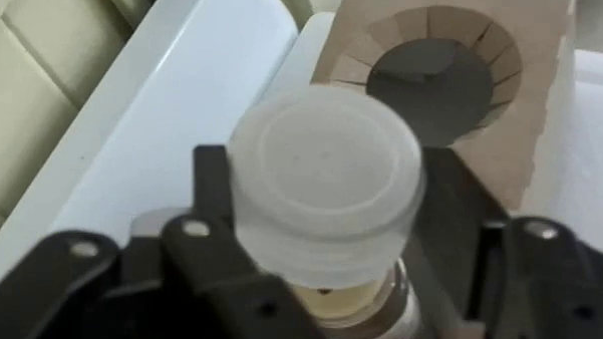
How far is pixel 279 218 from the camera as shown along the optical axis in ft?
0.53

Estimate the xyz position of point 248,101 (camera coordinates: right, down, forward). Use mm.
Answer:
(-35, -44, 478)

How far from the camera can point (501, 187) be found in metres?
0.31

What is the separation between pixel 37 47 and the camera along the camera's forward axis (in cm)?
41.4

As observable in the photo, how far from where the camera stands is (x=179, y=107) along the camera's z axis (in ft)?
1.44

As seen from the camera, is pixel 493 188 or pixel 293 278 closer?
pixel 293 278

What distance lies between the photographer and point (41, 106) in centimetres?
42.7

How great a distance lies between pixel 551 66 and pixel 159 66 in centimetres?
21.1

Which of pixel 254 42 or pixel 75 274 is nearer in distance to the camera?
pixel 75 274

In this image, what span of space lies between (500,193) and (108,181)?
0.688ft

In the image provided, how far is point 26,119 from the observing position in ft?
1.38

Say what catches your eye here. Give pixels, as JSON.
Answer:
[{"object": "bottle", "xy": [375, 327]}, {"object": "clear lid", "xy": [327, 178]}]

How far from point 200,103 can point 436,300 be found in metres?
0.21

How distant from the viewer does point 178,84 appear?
43.6cm

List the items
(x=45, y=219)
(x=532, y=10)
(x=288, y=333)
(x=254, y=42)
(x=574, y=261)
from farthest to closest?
(x=254, y=42), (x=45, y=219), (x=532, y=10), (x=574, y=261), (x=288, y=333)

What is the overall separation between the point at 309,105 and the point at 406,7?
206 millimetres

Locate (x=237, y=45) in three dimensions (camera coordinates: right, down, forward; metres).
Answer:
(-0.041, -0.080, 0.468)

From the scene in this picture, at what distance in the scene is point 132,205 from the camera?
41.8 cm
